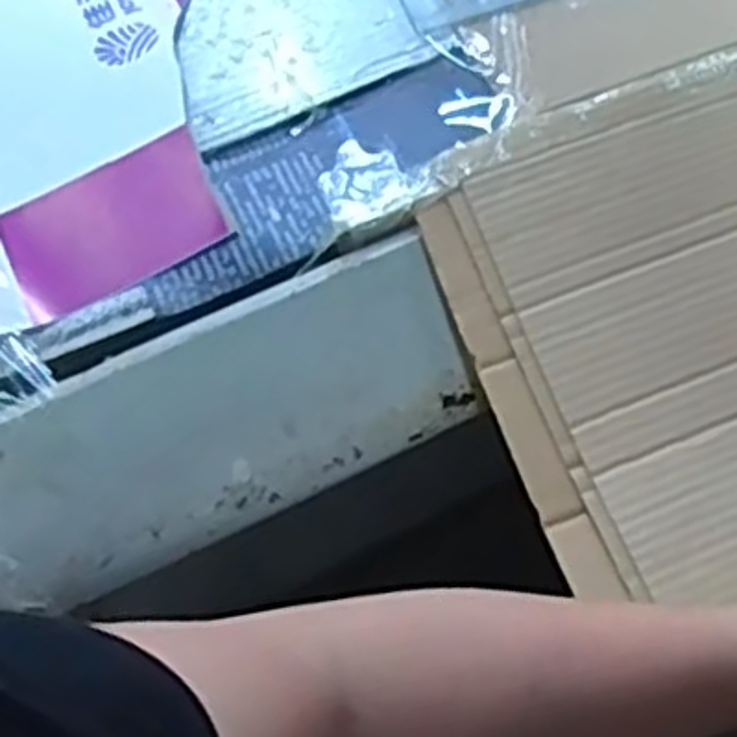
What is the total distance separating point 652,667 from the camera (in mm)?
409

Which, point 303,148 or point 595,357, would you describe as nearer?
point 595,357

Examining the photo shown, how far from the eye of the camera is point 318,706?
0.38m

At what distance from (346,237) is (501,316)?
95 millimetres

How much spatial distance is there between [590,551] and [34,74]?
16.83 inches

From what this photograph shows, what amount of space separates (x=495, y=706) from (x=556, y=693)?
0.075ft

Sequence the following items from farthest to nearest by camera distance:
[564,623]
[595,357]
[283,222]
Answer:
[283,222]
[595,357]
[564,623]

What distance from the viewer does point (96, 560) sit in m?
0.57

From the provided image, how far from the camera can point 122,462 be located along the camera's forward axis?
0.57 meters

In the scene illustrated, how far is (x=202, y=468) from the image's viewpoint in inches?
22.59

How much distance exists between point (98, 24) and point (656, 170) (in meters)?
0.35

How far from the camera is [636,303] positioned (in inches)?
21.85

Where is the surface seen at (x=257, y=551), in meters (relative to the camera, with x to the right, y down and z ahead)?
(-0.057, 0.094, 0.599)

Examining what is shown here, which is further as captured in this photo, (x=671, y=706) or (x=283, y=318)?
(x=283, y=318)

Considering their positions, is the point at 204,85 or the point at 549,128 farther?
the point at 204,85

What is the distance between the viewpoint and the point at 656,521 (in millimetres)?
511

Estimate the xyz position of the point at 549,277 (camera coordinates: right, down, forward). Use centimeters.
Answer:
(9.4, -4.7, 56.0)

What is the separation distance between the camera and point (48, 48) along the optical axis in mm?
667

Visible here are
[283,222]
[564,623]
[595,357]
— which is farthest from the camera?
[283,222]

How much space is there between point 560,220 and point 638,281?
52 mm

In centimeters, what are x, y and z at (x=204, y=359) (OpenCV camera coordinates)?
(-8.4, -0.6, 57.8)

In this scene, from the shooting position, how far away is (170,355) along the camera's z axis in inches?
22.77

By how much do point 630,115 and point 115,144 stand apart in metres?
0.30
